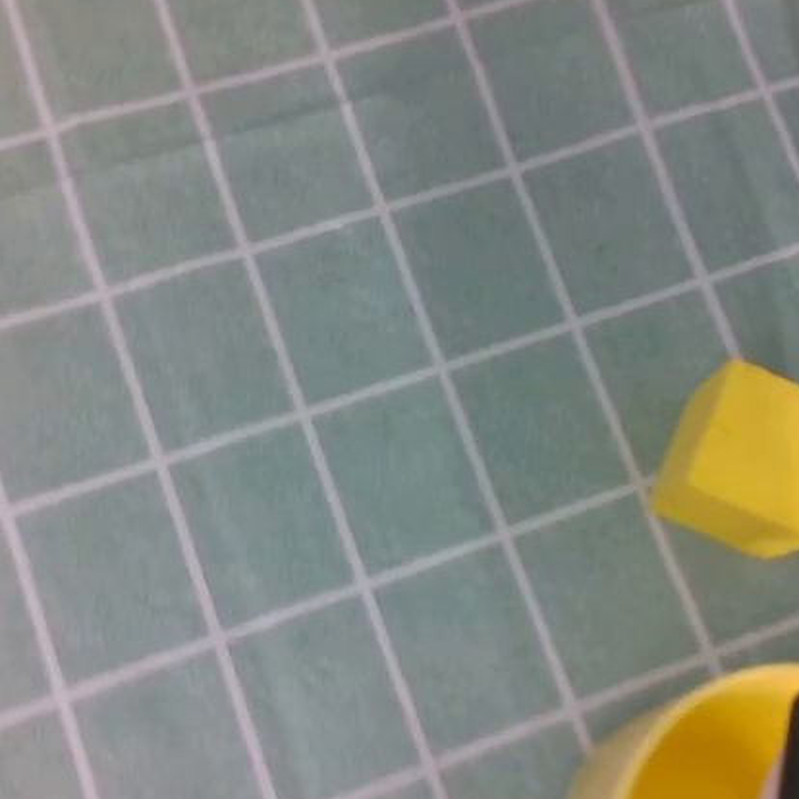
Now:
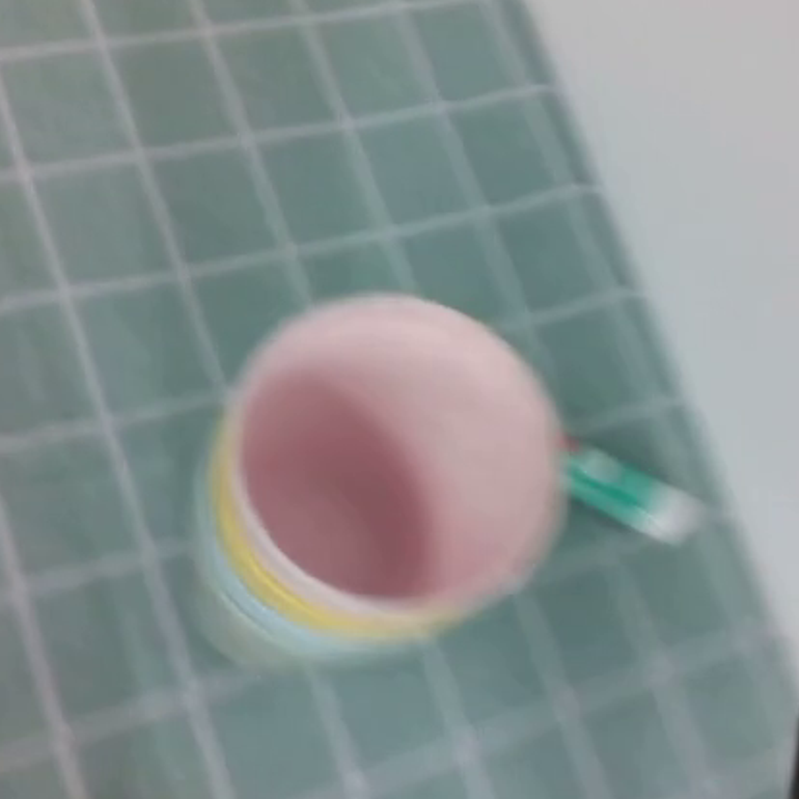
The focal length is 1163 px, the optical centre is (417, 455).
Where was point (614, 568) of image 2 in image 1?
out of view
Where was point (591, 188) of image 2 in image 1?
out of view
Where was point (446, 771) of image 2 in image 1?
out of view
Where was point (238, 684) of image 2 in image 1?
out of view
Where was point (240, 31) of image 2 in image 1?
out of view
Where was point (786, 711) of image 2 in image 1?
out of view
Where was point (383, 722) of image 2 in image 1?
out of view
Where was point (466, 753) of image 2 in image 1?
out of view
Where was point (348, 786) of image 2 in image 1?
out of view
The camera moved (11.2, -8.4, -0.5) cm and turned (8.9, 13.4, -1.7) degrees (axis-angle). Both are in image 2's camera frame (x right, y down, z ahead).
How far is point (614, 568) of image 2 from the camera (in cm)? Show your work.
Match in image 1: out of view, so can't triangulate
Estimated depth ≈ 44.8 cm
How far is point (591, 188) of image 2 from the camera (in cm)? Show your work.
Match in image 1: out of view, so can't triangulate
Estimated depth ≈ 50.1 cm
